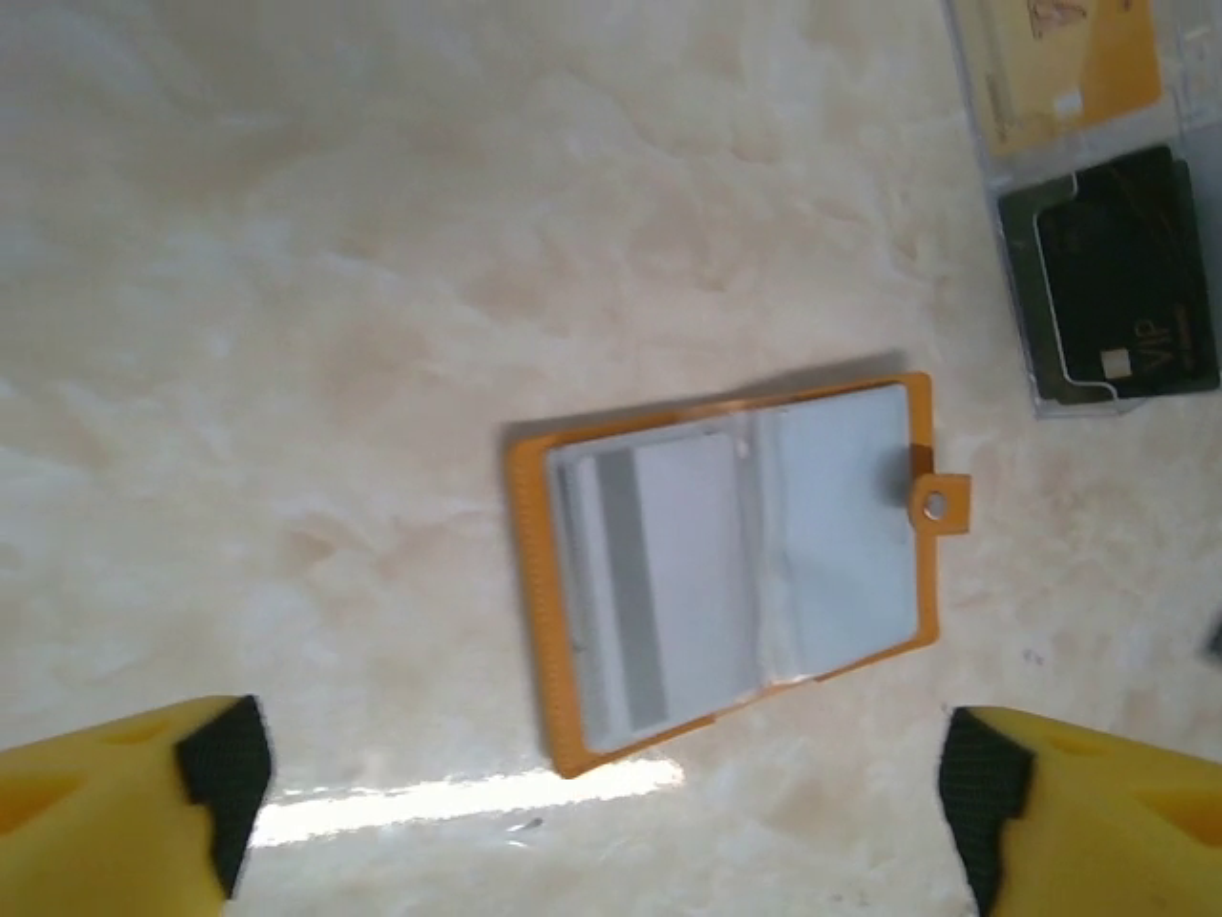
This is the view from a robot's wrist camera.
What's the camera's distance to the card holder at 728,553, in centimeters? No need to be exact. ~24 cm
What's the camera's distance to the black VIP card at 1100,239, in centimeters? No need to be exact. ~28 cm
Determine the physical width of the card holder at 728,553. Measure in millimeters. ~97 mm
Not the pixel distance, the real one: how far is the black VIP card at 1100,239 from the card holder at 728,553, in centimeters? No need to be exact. ~19 cm
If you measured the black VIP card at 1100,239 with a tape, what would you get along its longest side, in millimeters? ~87 mm
